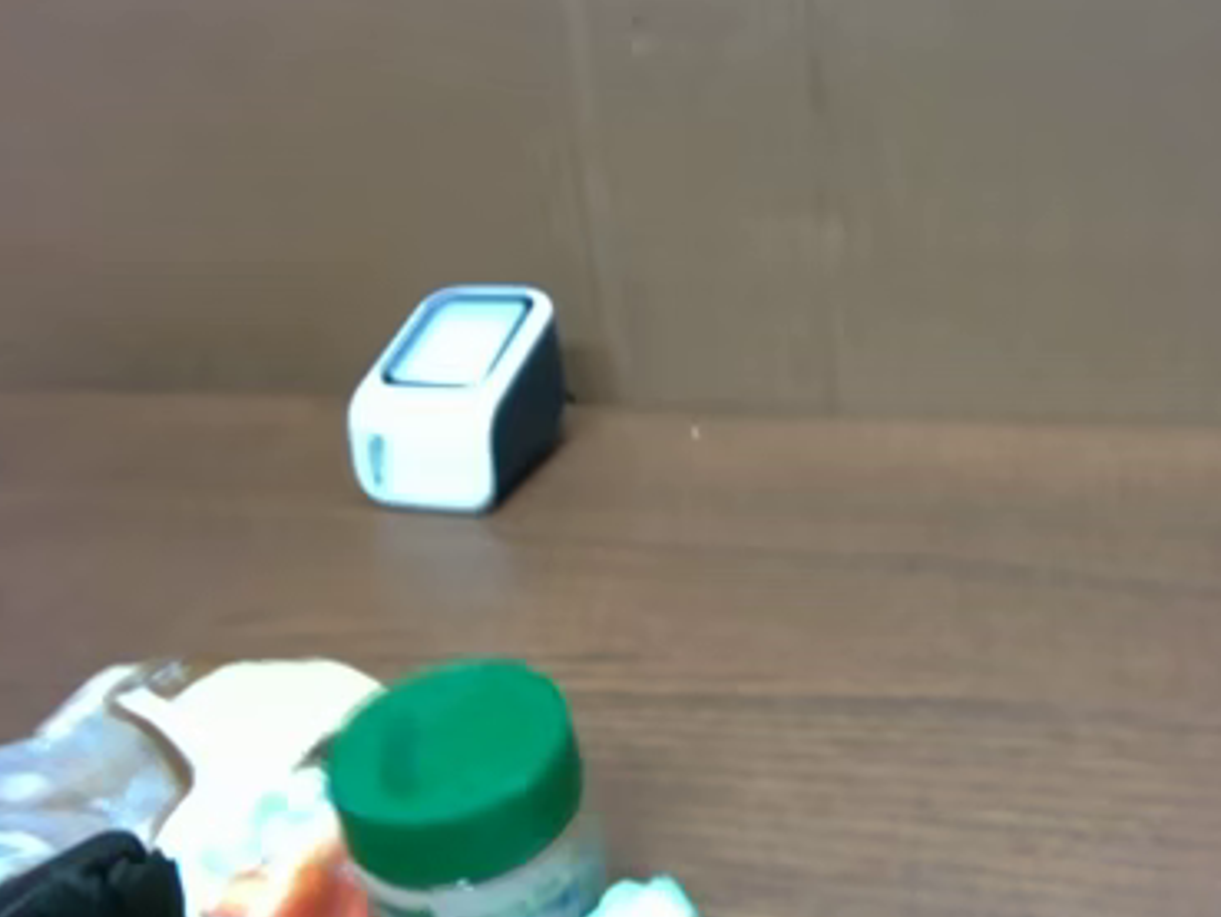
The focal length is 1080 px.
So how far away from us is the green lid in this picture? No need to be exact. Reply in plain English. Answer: Seen from the camera, the green lid lies at a depth of 11 inches.
